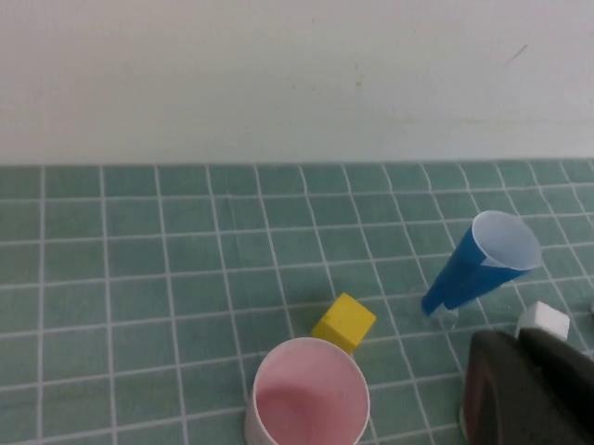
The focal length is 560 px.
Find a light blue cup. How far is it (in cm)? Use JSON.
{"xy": [497, 249], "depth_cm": 44.2}
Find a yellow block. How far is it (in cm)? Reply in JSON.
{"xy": [343, 326], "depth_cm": 46.3}
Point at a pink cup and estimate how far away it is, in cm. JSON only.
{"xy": [310, 394], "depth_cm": 43.0}
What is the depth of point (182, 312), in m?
0.472
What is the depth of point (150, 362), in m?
0.441
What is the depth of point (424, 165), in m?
0.664
